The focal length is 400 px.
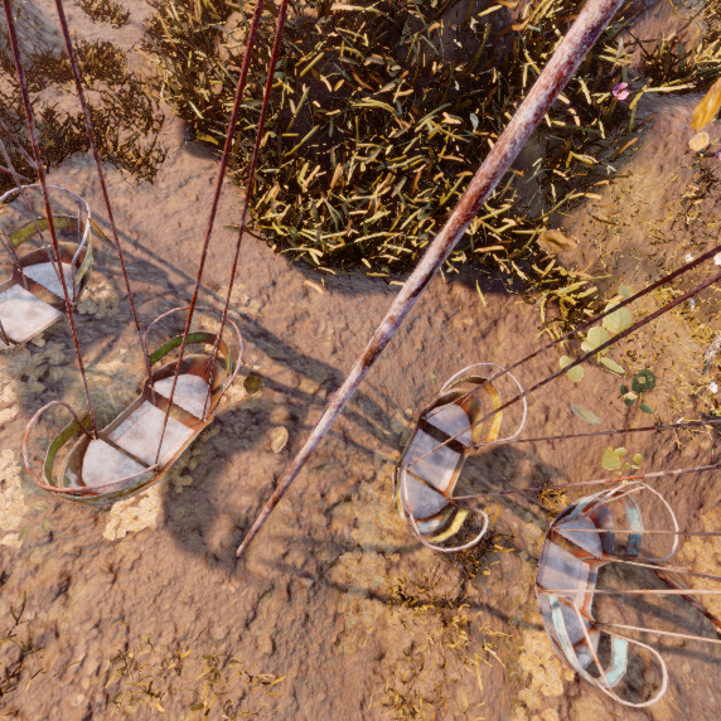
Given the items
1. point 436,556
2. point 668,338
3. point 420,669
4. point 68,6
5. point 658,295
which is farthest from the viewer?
point 68,6

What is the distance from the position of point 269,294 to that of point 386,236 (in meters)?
2.48

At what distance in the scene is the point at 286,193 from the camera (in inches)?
273

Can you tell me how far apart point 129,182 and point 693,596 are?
1223 cm

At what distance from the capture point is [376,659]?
18.0 feet

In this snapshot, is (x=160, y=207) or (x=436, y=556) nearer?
(x=436, y=556)

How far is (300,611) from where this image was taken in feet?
17.0

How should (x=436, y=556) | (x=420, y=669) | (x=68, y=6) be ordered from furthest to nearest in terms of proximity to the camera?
(x=68, y=6) → (x=436, y=556) → (x=420, y=669)

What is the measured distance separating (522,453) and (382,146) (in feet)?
20.4

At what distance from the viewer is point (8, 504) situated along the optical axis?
4616 mm

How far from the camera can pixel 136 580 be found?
4.70 metres

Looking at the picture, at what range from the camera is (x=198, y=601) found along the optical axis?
473 centimetres

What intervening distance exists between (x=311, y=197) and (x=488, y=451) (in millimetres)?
5869

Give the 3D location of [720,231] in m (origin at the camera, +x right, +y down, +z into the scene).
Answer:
(7.17, -2.59, 7.90)

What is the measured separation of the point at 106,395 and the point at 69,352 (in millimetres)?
921

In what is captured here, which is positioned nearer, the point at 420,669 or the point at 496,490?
the point at 420,669

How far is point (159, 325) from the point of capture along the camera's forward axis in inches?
239

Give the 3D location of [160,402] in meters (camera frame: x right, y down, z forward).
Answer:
(-2.73, 0.56, 5.57)

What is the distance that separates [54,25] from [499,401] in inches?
473

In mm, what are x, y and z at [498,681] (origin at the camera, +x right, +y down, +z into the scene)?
(1803, 4165, 5435)

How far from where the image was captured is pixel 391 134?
7296 millimetres

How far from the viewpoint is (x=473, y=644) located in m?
5.36

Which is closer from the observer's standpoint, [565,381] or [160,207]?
[160,207]
